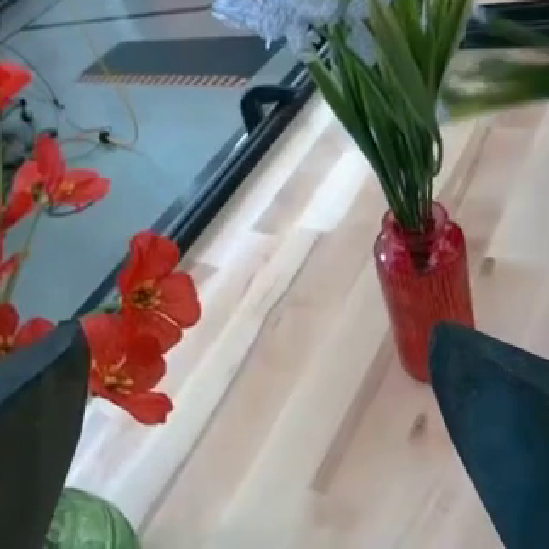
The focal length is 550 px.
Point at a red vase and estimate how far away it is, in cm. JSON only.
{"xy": [420, 259], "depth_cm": 30.7}
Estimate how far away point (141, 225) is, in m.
2.13
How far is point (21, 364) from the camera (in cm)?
8.4
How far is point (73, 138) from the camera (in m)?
2.89
